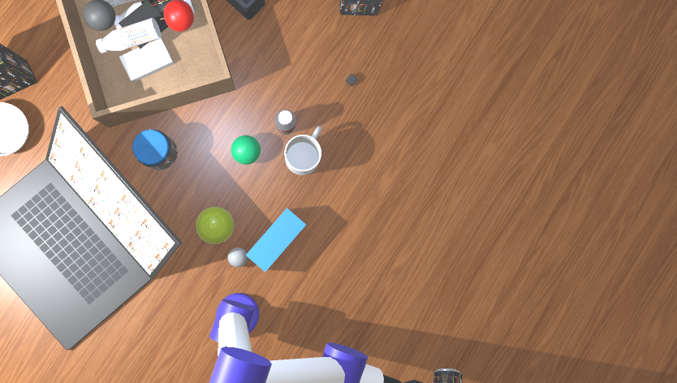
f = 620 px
Can you measure the box at (146, 60) to the bottle at (285, 122) in meters? Round it.
Answer:
~0.4m.
If I'm looking through this camera, how far away is the mug at (303, 153) in meters? Round it.
Answer:
~1.4m.
Give me the range from the camera to pixel (89, 220). I need it in meters. Round it.
Answer:
~1.4m.
